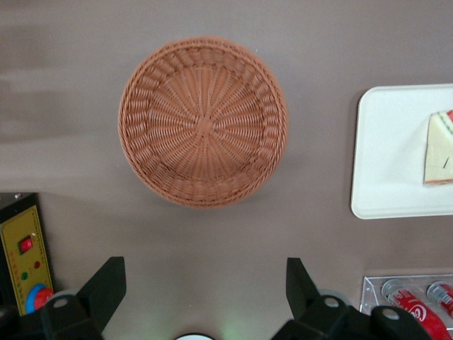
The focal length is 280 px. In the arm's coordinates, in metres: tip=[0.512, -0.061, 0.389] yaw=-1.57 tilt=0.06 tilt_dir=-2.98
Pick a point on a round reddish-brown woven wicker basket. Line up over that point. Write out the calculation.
Round reddish-brown woven wicker basket: at (203, 120)
Going straight down, the gripper lands at: (218, 156)
Offset right in the picture ~ -0.027 m
Offset up in the picture ~ 0.070 m
Picture right, in the arm's axes = (cos(yaw), sin(yaw)) = (cos(-1.57), sin(-1.57)) = (0.001, -1.000)
Picture up, in the arm's axes = (-sin(yaw), cos(yaw)) = (1.000, 0.001)
Move = offset right * picture right + offset up * picture up = -0.027 * (0.001, -1.000) + 0.070 * (1.000, 0.001) = (0.070, 0.027) m
Goal = tip + move = (0.512, -0.061) + (0.070, 0.027) = (0.582, -0.034) m
Distance to move = sqrt(0.070**2 + 0.027**2) = 0.075 m
Lined up to begin with (within 0.02 m)? 0.075 >= 0.02, so no
